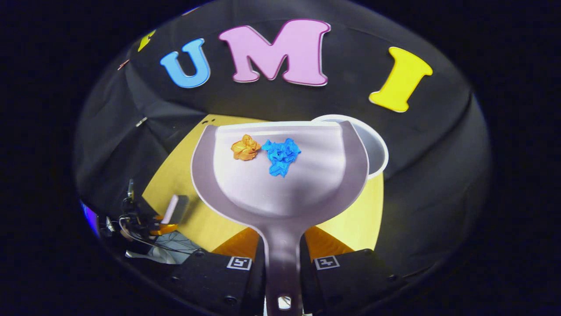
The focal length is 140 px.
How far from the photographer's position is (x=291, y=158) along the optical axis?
0.602 feet

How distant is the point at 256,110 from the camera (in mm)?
635

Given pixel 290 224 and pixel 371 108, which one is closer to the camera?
pixel 290 224

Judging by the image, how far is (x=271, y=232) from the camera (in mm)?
118

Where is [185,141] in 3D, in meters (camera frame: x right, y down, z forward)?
(-0.593, -0.136, 0.714)

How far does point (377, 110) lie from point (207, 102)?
32.39 inches

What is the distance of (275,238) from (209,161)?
0.14 metres

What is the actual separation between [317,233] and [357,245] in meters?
0.40

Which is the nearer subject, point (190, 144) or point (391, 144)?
point (391, 144)

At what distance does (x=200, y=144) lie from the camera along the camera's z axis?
16.5cm

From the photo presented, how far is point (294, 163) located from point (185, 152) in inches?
30.15

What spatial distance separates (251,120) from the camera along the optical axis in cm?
73.7

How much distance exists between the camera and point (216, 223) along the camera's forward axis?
425 millimetres

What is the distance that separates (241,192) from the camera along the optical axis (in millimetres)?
169

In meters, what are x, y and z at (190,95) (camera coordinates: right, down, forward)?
(-0.504, -0.418, 0.576)

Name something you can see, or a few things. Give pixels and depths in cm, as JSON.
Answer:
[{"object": "worktop", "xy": [346, 224], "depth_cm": 38.1}]

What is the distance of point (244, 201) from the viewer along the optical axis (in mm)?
164

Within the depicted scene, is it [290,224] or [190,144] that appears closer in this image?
[290,224]
